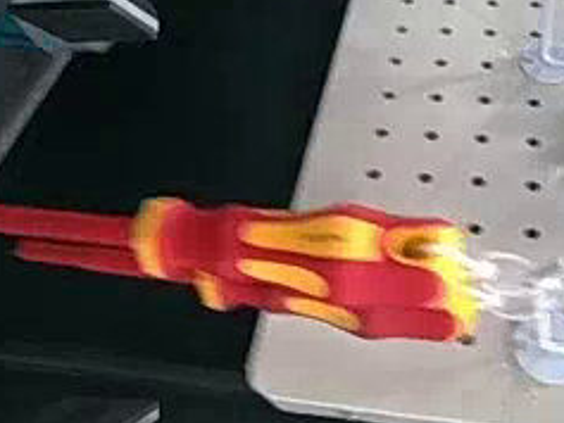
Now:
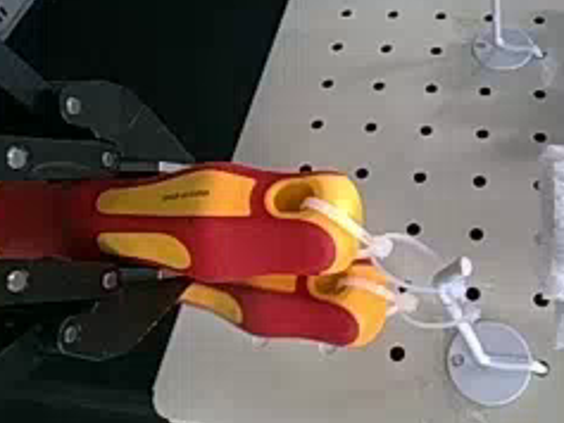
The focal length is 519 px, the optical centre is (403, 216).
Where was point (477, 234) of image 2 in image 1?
[532, 233]
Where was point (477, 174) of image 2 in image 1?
[530, 179]
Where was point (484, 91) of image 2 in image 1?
[533, 103]
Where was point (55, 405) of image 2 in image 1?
[157, 383]
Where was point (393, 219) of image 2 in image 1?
[458, 220]
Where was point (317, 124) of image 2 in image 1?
[382, 133]
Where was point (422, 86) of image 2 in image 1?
[476, 98]
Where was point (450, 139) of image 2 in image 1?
[505, 147]
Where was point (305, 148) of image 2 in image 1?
[373, 155]
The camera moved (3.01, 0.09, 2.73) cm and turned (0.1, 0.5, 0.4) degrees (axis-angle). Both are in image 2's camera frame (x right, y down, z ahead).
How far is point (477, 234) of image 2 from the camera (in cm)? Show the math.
Same point in image 1: (532, 233)
Lens distortion: small
Corrected for the turn = (532, 233) rotated by (-0.1, -0.5, -0.4) degrees = (527, 233)
Parallax in x = 527 - 477 = 50 px
Pixels from centre = 527 - 403 = 124 px
Depth = (focal length · move right - pixels from centre · move ahead) / parallax = (519 · 3.01 - 124 · 2.73) / 50 = (1562.19 - 338.52) / 50 = 1223.67 / 50 = 24.5 cm
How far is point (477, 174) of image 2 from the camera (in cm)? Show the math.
Same point in image 1: (530, 179)
Lens distortion: small
Corrected for the turn = (530, 179) rotated by (-0.1, -0.5, -0.4) degrees = (525, 179)
Parallax in x = 525 - 477 = 48 px
Pixels from centre = 525 - 403 = 122 px
Depth = (focal length · move right - pixels from centre · move ahead) / parallax = (519 · 3.01 - 122 · 2.73) / 48 = (1562.19 - 333.06) / 48 = 1229.13 / 48 = 25.6 cm
